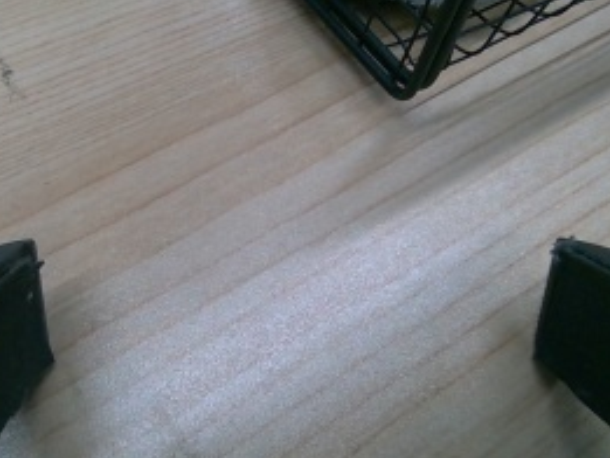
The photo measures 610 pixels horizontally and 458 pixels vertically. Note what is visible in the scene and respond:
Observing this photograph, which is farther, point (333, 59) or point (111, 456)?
point (333, 59)

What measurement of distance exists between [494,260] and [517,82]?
5.1cm

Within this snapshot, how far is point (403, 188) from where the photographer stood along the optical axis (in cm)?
11.6

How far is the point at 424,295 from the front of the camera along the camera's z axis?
4.14 inches

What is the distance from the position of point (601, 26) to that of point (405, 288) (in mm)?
97

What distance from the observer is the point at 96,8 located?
0.13m

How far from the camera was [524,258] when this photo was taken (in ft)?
0.37

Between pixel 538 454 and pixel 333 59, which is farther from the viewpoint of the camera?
pixel 333 59

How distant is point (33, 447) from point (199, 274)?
43mm

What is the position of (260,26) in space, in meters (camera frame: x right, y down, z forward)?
(-0.012, -0.054, 0.134)

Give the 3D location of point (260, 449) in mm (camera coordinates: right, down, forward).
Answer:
(-8, 39, 88)

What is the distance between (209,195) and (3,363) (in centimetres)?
5.5

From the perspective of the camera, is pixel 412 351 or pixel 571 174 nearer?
pixel 412 351

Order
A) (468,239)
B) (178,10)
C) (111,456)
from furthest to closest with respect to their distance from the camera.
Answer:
(178,10), (468,239), (111,456)

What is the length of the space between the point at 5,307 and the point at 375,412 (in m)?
0.07

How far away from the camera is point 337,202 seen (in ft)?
0.37

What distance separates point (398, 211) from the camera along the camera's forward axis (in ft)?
0.37

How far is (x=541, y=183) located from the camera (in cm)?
12.1

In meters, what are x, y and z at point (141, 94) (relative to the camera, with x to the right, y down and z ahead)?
(-0.040, -0.033, 0.120)

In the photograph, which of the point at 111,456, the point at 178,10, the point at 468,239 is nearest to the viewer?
the point at 111,456

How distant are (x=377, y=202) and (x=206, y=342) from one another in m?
0.05

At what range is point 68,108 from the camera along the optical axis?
0.12 m

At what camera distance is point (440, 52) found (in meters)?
0.10
